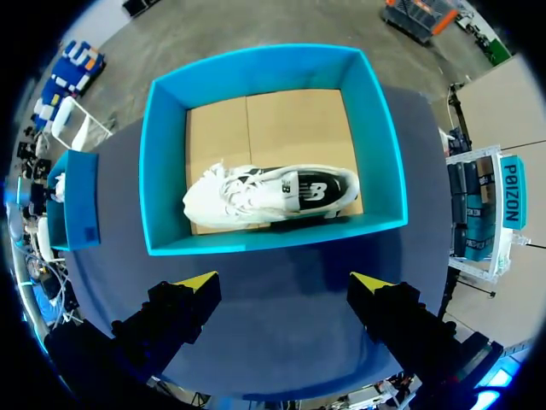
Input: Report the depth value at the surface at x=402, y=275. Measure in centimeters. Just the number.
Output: 34.9
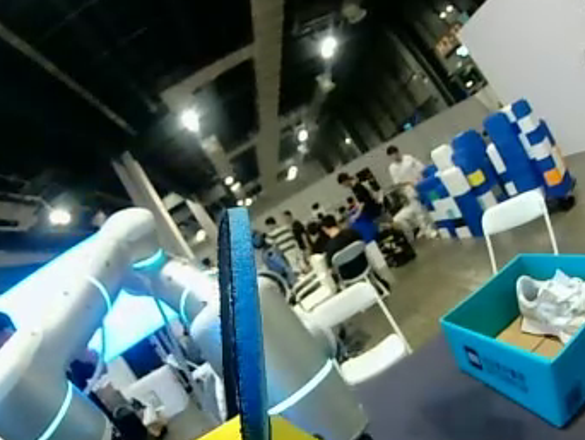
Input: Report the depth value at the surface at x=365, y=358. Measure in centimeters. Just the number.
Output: 188.1
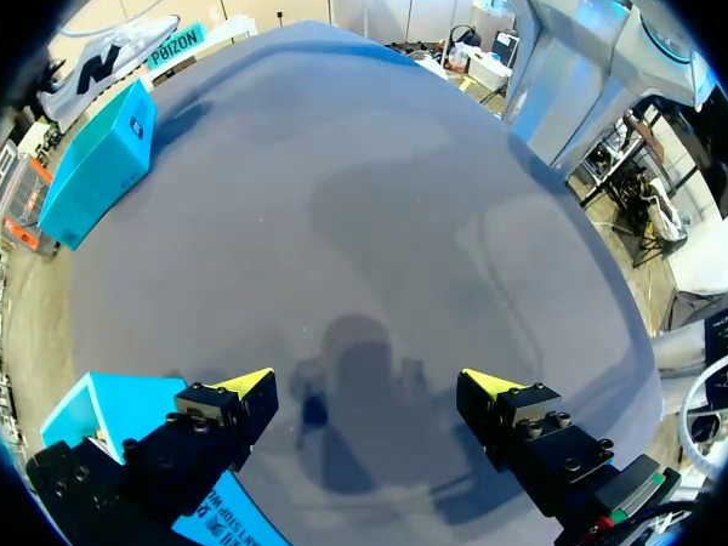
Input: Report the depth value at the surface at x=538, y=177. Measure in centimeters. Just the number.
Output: 33.2
